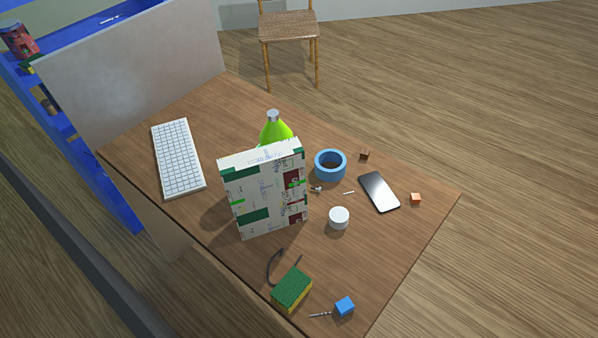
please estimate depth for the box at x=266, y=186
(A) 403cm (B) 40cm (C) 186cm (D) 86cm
D
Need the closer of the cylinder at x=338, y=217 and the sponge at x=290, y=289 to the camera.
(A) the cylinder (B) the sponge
B
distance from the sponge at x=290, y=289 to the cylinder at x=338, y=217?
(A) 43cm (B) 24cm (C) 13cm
B
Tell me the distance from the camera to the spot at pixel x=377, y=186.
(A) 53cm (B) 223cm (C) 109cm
C
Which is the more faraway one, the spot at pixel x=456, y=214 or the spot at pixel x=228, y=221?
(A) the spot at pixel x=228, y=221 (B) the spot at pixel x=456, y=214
B
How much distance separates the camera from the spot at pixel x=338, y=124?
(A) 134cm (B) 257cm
B
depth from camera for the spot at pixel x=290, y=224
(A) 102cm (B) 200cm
A
